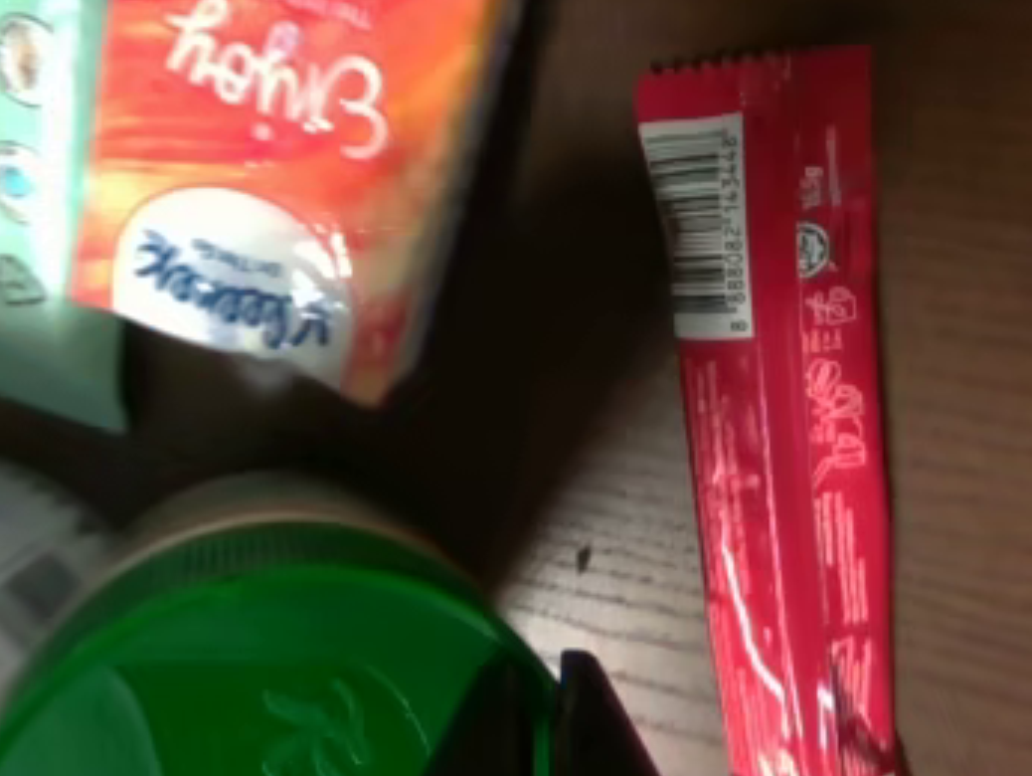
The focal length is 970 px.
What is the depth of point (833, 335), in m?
0.143
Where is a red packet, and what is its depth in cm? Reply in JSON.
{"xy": [753, 123], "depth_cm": 13.9}
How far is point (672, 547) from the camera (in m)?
0.169
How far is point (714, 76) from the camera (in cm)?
14.1
